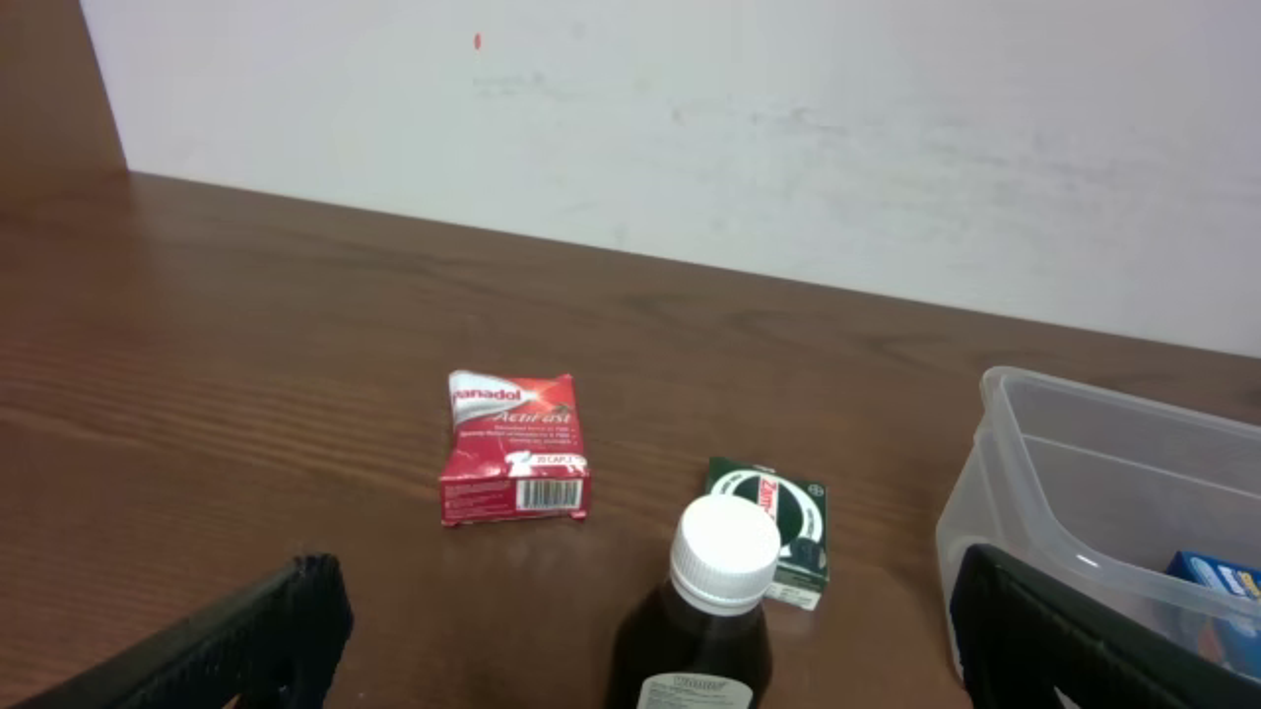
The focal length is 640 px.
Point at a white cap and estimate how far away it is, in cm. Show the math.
Position in the image: (724, 554)
Edge pixels: (710, 613), (738, 498)
Apparent span = √((738 - 710)² + (613 - 498)²) = 118 px
Physical span ≈ 3.3 cm
Distance from the camera = focal length × physical span / apparent span = 640 × 3.3 / 118 = 17.9 cm
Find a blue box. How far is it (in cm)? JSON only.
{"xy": [1228, 639], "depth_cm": 21.4}
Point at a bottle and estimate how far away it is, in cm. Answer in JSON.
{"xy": [694, 643], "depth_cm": 18.5}
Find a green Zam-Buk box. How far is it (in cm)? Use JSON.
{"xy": [791, 499], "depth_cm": 31.7}
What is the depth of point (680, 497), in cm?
34.9
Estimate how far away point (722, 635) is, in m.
0.182
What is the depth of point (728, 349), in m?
0.490
